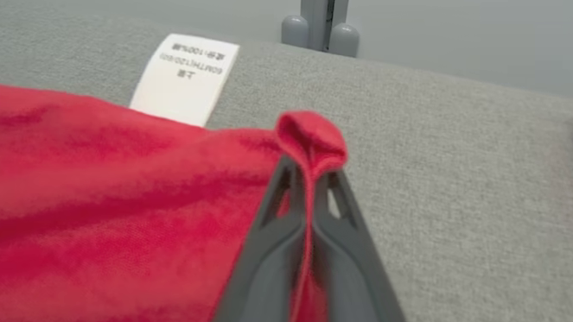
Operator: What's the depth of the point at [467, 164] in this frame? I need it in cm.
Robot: 21.3
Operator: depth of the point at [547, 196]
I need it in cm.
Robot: 19.9
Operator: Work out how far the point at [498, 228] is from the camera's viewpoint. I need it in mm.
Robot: 183
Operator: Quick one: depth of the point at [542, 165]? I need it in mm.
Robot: 217
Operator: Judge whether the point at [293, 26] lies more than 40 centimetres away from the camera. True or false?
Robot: True
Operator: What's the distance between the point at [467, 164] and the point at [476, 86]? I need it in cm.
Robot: 9.9
